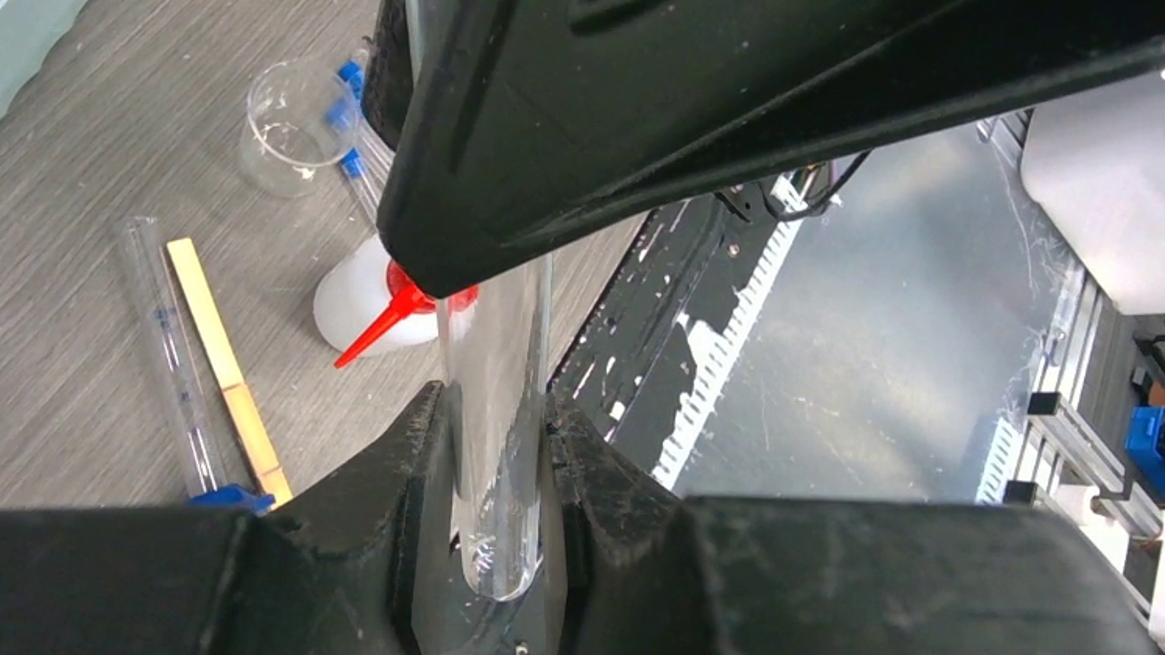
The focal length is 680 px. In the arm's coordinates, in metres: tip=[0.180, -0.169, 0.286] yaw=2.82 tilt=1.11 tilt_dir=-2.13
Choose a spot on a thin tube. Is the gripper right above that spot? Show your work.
Thin tube: pixel (152, 292)
Going straight down, the gripper lands at: (300, 423)
Error right in the image ≈ -0.083 m
Error up in the image ≈ 0.067 m
Image right, in the arm's axes = (cos(yaw), sin(yaw)) = (cos(2.82), sin(2.82)) = (-0.949, 0.316)
Image up, in the arm's axes = (-sin(yaw), cos(yaw)) = (-0.316, -0.949)
Move = error right * image right + error up * image up = -0.083 * (-0.949, 0.316) + 0.067 * (-0.316, -0.949) = (0.058, -0.090) m
Goal = tip + move = (0.180, -0.169) + (0.058, -0.090) = (0.238, -0.259) m
Distance to move = sqrt(0.058^2 + (-0.090)^2) = 0.107 m
Lined up (within 0.02 m)? 0.107 >= 0.02, so no
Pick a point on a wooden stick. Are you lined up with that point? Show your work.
Wooden stick: pixel (244, 414)
Going straight down, the gripper lands at: (300, 423)
Error right in the image ≈ -0.033 m
Error up in the image ≈ 0.005 m
Image right, in the arm's axes = (cos(yaw), sin(yaw)) = (cos(2.82), sin(2.82)) = (-0.949, 0.316)
Image up, in the arm's axes = (-sin(yaw), cos(yaw)) = (-0.316, -0.949)
Move = error right * image right + error up * image up = -0.033 * (-0.949, 0.316) + 0.005 * (-0.316, -0.949) = (0.030, -0.015) m
Goal = tip + move = (0.180, -0.169) + (0.030, -0.015) = (0.210, -0.184) m
Distance to move = sqrt(0.030^2 + (-0.015)^2) = 0.034 m
Lined up (within 0.02 m)? 0.034 >= 0.02, so no
